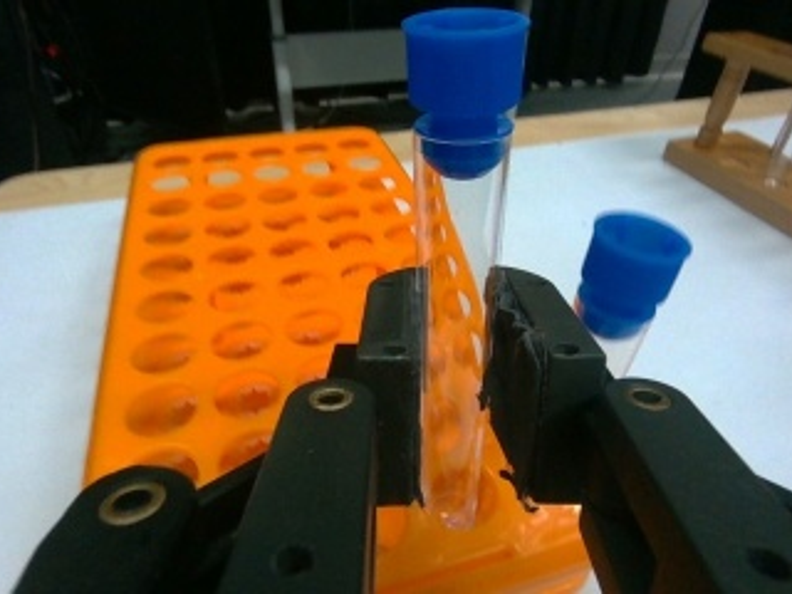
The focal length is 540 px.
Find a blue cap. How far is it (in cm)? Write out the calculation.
Pixel: (637, 248)
Opposite edges: (587, 255), (665, 296)
Apparent size = √((665 − 587)² + (296 − 255)²) = 88 px
Actual size ≈ 1.5 cm
Depth = focal length × actual size ÷ apparent size = 540 × 1.5 ÷ 88 = 9.2 cm
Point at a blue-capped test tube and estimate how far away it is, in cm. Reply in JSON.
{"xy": [466, 43], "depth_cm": 5.5}
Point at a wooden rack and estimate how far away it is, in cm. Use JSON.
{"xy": [721, 157], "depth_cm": 36.5}
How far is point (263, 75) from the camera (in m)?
1.983
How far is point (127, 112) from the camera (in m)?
1.708
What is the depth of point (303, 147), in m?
0.281
